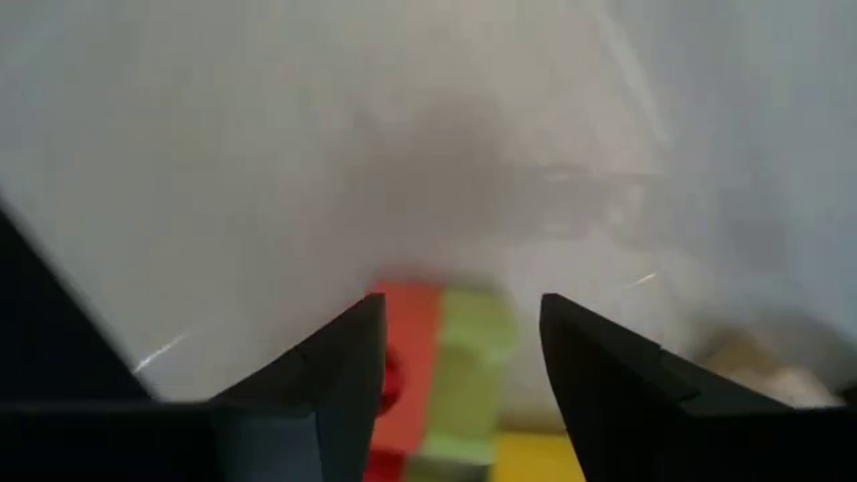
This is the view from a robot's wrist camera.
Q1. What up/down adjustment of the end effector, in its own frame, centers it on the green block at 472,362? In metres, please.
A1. 0.045 metres down.

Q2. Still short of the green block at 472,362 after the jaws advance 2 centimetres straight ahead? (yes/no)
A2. yes

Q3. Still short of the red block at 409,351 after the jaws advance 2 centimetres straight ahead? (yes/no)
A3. yes

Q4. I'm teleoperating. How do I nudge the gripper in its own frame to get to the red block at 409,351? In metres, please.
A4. 0.018 metres to the left, 0.038 metres down, 0.040 metres forward.

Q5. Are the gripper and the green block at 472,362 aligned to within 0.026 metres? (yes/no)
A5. no

